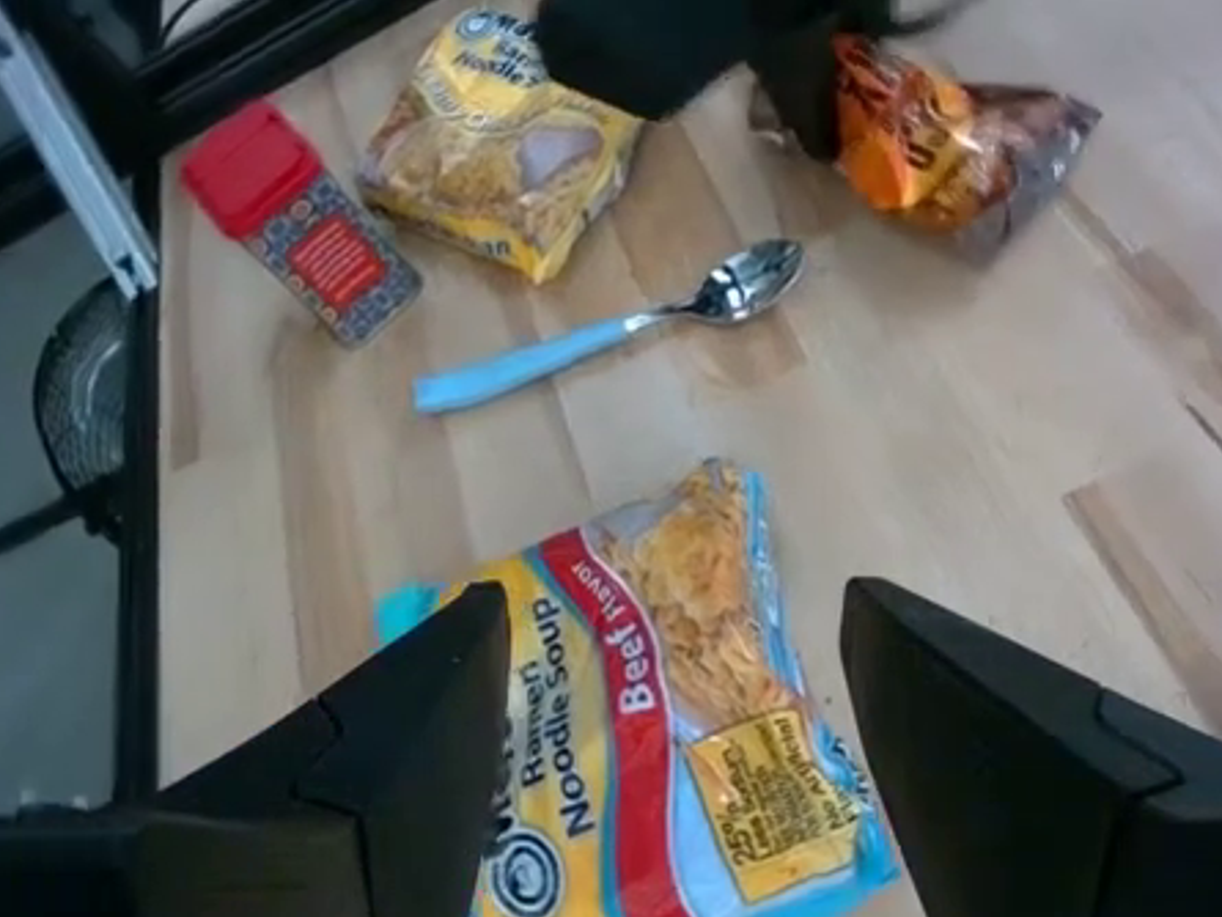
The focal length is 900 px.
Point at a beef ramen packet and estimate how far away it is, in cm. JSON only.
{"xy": [690, 841], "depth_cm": 21.2}
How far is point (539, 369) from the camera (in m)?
0.34
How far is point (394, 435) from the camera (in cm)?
35.7
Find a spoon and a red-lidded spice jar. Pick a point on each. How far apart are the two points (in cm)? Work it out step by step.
Spoon: pixel (753, 278), depth ≈ 31.7 cm
Red-lidded spice jar: pixel (259, 179), depth ≈ 32.8 cm
Gap across the image ≈ 18.4 cm
Depth gap = 32.8 - 31.7 = 1.1 cm
Straight-line distance = sqrt(gap across the image^2 + depth gap^2) = sqrt(18.4^2 + 1.1^2) = 18.4 cm
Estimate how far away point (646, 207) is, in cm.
36.5
